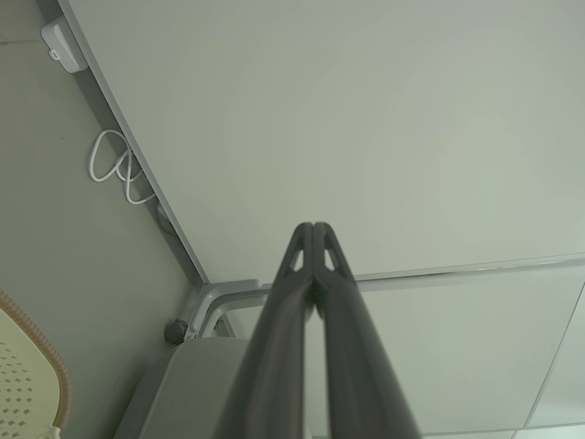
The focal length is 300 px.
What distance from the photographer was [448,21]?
1.664 ft

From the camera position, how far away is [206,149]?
0.715 m

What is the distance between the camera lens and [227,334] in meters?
1.163

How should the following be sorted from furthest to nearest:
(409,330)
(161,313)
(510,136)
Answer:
(409,330) > (161,313) > (510,136)

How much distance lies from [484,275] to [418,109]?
558 mm

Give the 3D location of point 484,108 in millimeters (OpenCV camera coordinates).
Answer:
(411, -238, 588)

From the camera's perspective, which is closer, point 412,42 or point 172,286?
point 412,42

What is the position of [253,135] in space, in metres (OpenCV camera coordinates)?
(-0.087, -0.191, 0.682)

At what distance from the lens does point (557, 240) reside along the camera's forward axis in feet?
2.473

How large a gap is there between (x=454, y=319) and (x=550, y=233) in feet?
1.360

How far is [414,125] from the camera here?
2.060 ft

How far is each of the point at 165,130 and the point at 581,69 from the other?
2.935ft

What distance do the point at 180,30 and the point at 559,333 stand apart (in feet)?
4.768

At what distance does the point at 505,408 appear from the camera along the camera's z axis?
1.300 m

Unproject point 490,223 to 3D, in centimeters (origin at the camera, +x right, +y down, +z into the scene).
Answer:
(53.3, 1.1, 74.8)

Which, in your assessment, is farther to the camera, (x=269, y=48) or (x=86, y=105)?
(x=86, y=105)

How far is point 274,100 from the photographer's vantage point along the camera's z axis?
0.631 m

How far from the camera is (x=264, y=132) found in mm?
674

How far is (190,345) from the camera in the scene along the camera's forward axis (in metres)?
0.720

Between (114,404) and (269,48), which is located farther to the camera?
(114,404)

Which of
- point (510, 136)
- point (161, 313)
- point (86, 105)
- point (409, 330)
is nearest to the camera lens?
point (510, 136)

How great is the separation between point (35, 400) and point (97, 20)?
644mm

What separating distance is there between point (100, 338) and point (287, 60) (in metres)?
0.694
